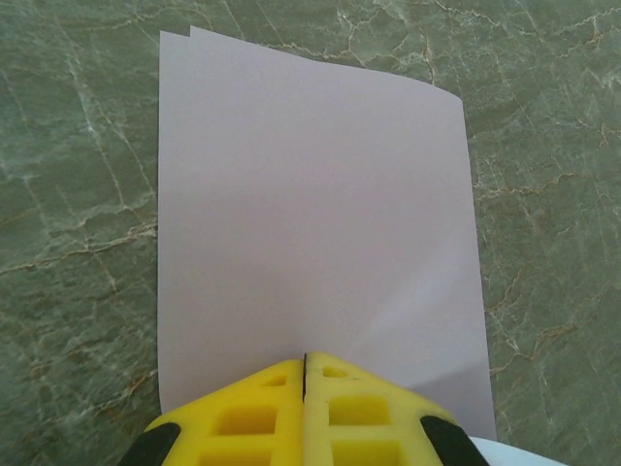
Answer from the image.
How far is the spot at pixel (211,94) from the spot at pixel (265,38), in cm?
Approx. 2.4 cm.
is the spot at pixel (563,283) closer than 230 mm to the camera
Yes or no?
Yes.
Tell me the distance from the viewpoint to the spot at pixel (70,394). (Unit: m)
Approx. 0.074 m.
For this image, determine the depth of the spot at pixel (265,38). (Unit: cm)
Approx. 10.4 cm.
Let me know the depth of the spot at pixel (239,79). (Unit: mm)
Approx. 99 mm.
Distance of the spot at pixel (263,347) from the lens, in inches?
Approx. 3.6 in.
